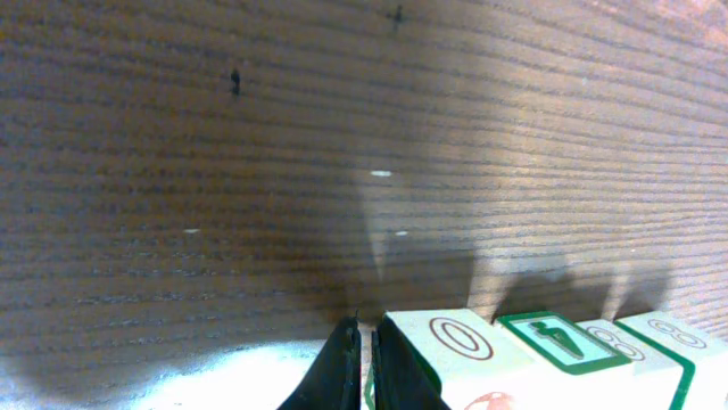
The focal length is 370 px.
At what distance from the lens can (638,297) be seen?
0.155 metres

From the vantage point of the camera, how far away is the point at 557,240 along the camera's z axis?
0.407 ft

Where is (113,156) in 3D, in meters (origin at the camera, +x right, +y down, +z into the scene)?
(-0.047, -0.009, 0.068)

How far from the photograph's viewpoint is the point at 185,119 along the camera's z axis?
0.071 m

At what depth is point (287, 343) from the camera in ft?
0.306

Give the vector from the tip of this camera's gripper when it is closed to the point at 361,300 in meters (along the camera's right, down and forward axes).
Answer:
(-0.001, -0.009, 0.003)

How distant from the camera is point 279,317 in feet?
0.297

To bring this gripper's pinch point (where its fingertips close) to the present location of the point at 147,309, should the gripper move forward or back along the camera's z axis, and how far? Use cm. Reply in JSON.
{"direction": "back", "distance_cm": 1.8}

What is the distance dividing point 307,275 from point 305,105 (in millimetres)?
40

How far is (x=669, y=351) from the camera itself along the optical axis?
13.1 centimetres

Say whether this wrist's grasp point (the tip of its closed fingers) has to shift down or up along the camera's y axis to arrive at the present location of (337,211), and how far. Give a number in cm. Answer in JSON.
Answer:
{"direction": "up", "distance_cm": 3.2}

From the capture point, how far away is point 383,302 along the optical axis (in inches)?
4.01

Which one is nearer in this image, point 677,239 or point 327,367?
point 327,367

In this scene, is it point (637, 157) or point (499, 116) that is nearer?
point (499, 116)

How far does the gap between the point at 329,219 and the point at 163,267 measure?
0.037m

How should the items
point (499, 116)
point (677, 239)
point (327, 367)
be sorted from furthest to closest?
point (677, 239), point (499, 116), point (327, 367)

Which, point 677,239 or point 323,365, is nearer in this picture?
point 323,365

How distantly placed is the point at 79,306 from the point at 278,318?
0.132 feet

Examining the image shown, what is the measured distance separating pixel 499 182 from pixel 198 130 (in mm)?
80

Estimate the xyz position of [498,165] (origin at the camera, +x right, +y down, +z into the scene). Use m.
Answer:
(0.038, -0.011, 0.105)

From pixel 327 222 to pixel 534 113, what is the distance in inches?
2.63

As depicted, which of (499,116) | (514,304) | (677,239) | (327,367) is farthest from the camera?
(677,239)

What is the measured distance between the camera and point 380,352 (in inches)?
3.34

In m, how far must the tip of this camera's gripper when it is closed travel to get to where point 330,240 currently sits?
0.027

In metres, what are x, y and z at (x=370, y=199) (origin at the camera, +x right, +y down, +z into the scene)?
(0.001, -0.002, 0.091)

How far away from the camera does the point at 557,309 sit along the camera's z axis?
0.441 ft
